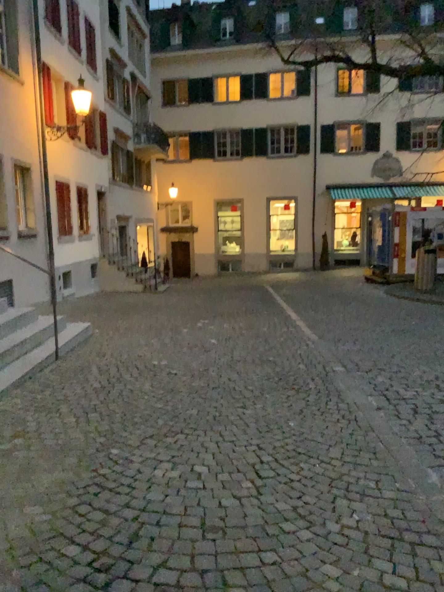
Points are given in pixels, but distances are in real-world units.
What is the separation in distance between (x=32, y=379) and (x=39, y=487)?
2234 millimetres

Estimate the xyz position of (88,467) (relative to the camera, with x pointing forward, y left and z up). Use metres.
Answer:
(3.06, 0.83, -1.10)

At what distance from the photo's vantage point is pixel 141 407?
13.9ft

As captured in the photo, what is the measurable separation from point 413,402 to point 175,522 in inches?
109

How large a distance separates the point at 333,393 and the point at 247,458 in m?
1.69

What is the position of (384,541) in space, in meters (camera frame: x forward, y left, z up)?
(2.44, -0.81, -1.25)

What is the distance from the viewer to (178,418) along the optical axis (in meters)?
3.99

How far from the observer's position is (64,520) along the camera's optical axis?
2461 millimetres

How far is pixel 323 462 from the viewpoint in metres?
3.28

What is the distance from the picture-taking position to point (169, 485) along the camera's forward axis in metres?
2.86

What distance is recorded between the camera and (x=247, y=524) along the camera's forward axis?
8.19ft

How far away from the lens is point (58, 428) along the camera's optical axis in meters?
3.70

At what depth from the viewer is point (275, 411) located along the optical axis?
13.9 feet

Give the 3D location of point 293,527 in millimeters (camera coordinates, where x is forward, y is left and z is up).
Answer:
(2506, -370, -1210)

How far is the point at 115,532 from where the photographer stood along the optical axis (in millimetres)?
2379
